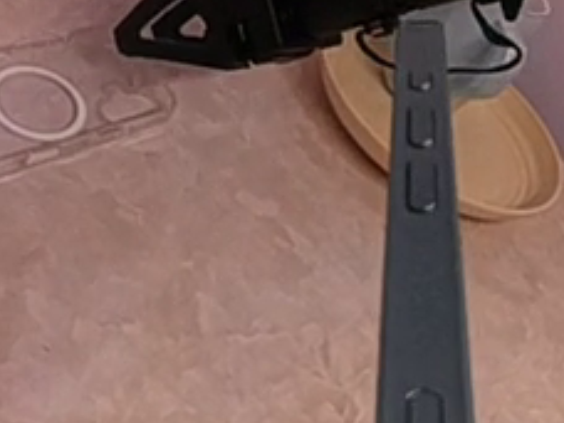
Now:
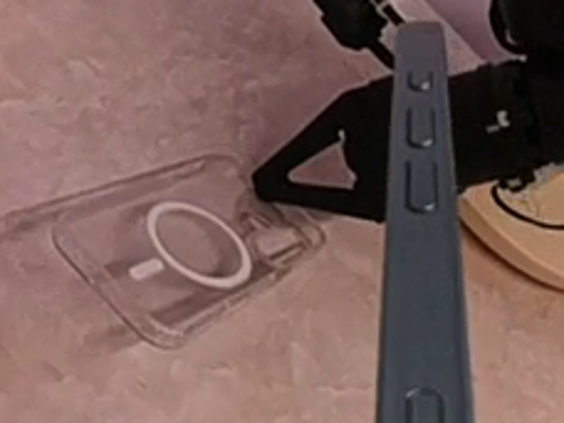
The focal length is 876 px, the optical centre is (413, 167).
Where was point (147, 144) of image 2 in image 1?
[38, 103]
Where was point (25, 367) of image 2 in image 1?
out of view
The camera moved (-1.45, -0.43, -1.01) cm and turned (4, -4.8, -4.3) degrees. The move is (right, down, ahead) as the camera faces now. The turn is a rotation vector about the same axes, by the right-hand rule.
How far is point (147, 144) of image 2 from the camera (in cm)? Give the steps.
In image 1: (38, 103)
Lens distortion: too large to triangulate
Estimated depth ≈ 45.0 cm
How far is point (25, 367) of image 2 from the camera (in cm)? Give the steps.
In image 1: out of view, so can't triangulate
Estimated depth ≈ 31.8 cm
